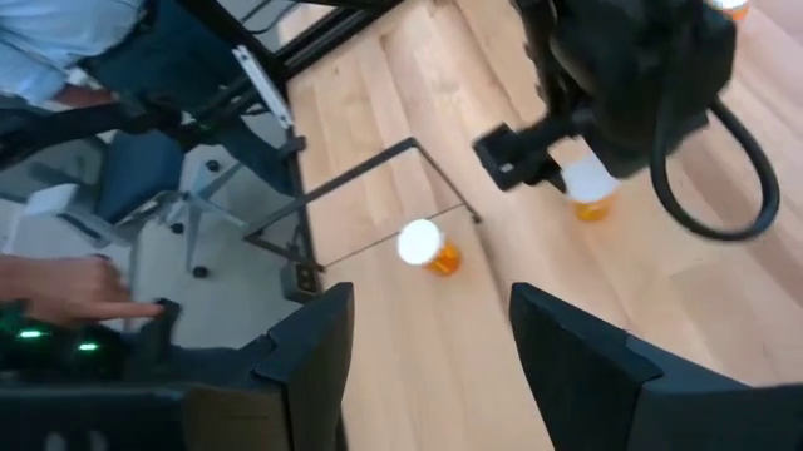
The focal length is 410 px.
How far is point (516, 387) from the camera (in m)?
0.368
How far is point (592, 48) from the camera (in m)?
0.191
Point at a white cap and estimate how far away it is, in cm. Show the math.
Pixel: (419, 243)
Opposite edges: (398, 242), (443, 242)
Size in pixels = 443 - 398 = 45 px
True size ≈ 4.5 cm
Distance = focal length · true size / size in pixels = 410 · 4.5 / 45 = 41.0 cm
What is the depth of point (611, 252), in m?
0.408
